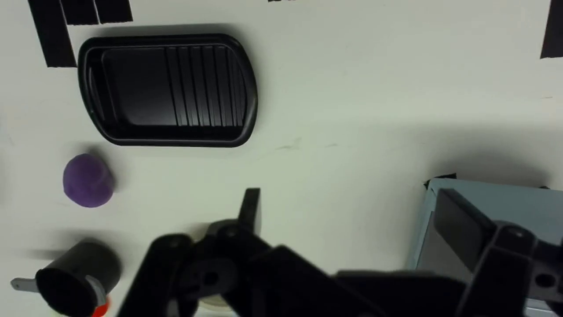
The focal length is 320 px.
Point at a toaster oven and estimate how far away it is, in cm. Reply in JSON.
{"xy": [521, 202], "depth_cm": 41.0}
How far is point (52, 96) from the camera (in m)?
0.494
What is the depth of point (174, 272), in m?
0.094
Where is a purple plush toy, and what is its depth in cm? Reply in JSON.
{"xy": [88, 179], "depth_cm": 49.8}
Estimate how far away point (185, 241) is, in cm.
11.0
